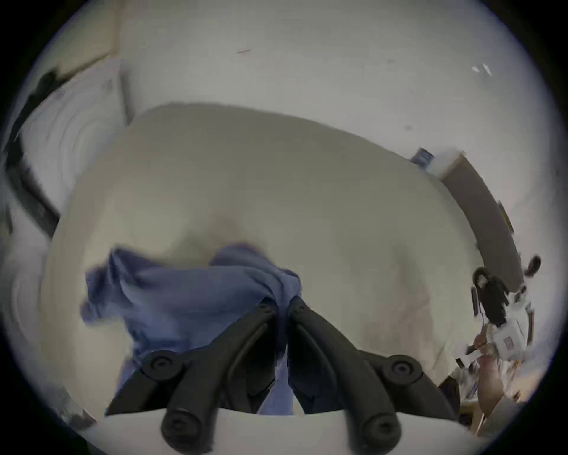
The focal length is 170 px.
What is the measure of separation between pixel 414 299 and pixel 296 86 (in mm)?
920

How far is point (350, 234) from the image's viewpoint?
378mm

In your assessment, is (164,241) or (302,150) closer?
(164,241)

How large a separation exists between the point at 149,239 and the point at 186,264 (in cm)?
9.9

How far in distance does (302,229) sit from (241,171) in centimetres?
21.0

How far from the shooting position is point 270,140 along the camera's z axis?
50.8 centimetres

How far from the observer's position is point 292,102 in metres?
0.655

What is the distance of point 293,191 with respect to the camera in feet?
1.316

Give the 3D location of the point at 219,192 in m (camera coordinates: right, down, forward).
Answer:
(-0.144, -0.077, 0.346)

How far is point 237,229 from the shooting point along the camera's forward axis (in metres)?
0.313

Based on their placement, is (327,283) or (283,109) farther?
(283,109)

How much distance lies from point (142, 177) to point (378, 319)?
0.650 m

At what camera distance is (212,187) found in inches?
13.69

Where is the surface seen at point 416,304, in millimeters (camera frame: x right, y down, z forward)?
(351, 202, 325)

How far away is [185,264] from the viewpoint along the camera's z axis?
0.255 meters

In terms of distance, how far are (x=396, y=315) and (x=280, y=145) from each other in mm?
581

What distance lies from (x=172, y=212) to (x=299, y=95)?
0.738 metres

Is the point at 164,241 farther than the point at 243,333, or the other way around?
the point at 164,241

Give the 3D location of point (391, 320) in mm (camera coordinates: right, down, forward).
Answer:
(240, 207, 289)

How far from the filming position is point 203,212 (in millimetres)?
313

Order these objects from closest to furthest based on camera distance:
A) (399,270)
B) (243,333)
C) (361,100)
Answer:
(243,333) < (399,270) < (361,100)

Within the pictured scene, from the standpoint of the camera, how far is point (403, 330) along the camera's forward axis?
0.282 meters

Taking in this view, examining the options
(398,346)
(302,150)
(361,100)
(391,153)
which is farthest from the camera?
(391,153)
